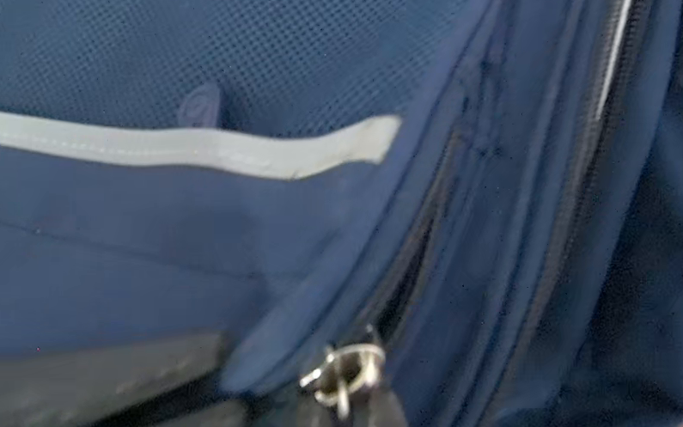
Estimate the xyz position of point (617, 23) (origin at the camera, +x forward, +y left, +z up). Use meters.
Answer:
(0.154, -0.073, 0.048)

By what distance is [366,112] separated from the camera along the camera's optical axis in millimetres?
127

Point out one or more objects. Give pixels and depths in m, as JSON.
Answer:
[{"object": "zip track", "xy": [608, 98], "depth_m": 0.161}]

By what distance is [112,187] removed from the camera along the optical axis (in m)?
0.13

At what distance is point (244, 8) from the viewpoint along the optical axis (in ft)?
0.45

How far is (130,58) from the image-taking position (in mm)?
141

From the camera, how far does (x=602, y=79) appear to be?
15.6cm

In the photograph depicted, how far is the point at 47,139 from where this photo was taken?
0.14 metres

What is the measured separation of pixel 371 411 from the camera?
9.1 cm

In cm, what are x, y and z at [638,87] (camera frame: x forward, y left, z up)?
(16.6, -8.2, 3.4)

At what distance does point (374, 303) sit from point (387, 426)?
0.03 m

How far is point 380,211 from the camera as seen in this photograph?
0.11 meters
